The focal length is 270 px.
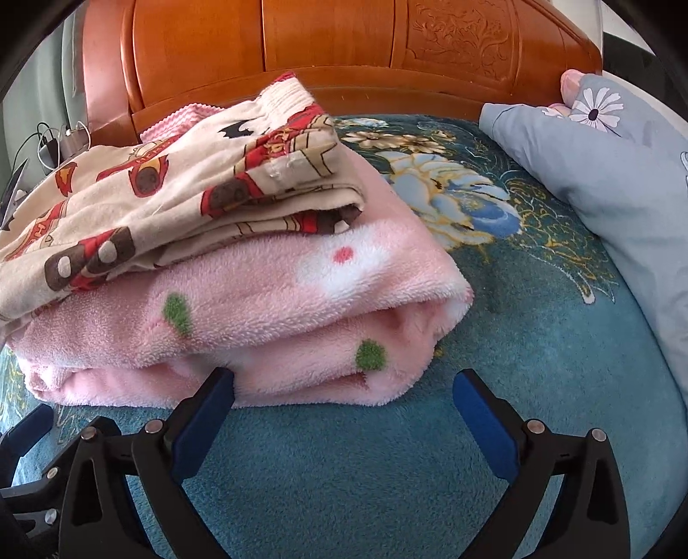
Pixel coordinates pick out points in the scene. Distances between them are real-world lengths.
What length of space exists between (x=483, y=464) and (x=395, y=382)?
0.194 ft

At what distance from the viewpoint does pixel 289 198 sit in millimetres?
90

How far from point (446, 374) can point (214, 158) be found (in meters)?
0.14

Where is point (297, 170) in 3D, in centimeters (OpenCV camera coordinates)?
(-1.5, -4.1, 8.1)

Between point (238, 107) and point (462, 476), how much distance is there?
0.746 feet

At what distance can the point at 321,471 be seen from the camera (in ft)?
0.29

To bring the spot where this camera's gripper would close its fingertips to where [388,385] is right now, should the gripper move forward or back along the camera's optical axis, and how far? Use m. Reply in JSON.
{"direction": "back", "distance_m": 0.035}

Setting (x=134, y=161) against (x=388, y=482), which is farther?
(x=134, y=161)

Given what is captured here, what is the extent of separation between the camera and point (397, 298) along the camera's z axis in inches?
3.55

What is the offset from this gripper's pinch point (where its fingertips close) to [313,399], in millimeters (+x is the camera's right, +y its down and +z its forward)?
(-13, 8, -25)

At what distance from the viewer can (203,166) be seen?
79 millimetres

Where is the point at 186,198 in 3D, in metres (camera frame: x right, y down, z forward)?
(-0.053, -0.032, 0.074)

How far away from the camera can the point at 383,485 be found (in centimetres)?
8.4

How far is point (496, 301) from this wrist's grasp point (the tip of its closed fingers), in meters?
0.10

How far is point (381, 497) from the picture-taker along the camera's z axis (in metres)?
0.08

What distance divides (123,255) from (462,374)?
134 mm

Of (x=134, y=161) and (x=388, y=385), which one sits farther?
(x=134, y=161)

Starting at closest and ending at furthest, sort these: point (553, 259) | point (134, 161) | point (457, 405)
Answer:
point (457, 405) < point (134, 161) < point (553, 259)

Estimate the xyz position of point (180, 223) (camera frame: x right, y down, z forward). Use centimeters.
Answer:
(-5.3, -2.3, 7.3)

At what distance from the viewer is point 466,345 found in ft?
0.41

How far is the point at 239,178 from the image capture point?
7.6 centimetres

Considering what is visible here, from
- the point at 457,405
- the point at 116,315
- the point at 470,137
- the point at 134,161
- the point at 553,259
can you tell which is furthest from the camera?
the point at 470,137

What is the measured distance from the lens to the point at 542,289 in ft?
0.49

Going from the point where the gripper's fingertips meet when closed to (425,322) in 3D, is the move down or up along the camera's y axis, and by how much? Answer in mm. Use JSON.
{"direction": "up", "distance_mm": 25}

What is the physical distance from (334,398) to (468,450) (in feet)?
0.21

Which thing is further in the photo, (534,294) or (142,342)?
(534,294)

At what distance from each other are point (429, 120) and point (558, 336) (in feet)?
1.63
